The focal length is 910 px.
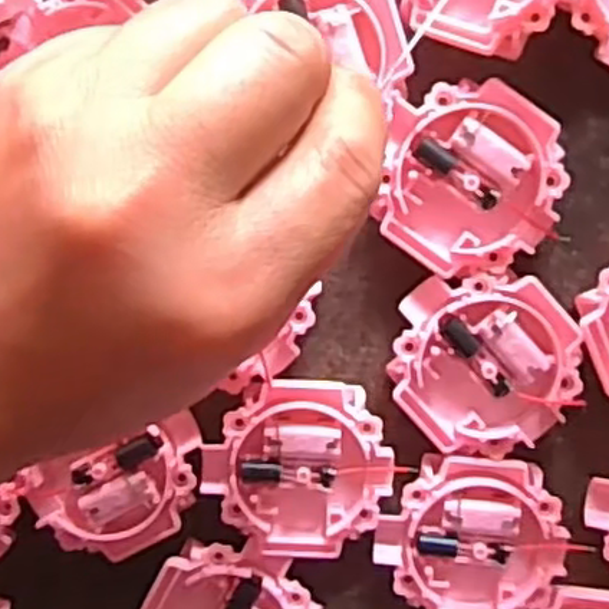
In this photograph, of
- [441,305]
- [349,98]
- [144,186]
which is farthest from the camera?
[441,305]

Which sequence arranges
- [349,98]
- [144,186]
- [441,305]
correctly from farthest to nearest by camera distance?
[441,305] → [349,98] → [144,186]

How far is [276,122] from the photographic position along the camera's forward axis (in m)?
0.17

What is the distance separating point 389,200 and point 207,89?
0.328ft

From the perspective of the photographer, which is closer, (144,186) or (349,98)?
(144,186)

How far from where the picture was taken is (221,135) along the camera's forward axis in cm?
16.4

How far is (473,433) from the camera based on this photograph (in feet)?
0.86

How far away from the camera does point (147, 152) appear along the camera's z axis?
0.16m

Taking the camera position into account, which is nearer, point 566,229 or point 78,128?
point 78,128

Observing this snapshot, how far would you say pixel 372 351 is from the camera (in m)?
0.27

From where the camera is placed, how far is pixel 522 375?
0.844 feet

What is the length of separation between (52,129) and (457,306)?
0.13 m

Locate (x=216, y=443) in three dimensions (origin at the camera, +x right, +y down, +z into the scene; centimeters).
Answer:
(-2.6, 4.1, 26.9)

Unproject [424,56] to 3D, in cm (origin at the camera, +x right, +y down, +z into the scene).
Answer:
(3.3, -6.9, 25.4)

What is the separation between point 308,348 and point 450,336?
0.04 m

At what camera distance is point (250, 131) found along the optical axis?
167 millimetres

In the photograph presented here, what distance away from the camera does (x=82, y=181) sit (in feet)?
0.53

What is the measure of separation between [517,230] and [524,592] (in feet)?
0.35

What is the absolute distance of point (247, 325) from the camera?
168 millimetres

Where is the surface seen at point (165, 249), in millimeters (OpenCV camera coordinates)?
(-25, -10, 161)

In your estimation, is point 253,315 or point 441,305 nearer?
point 253,315

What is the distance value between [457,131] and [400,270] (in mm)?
44

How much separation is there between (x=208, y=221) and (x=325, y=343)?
0.377ft
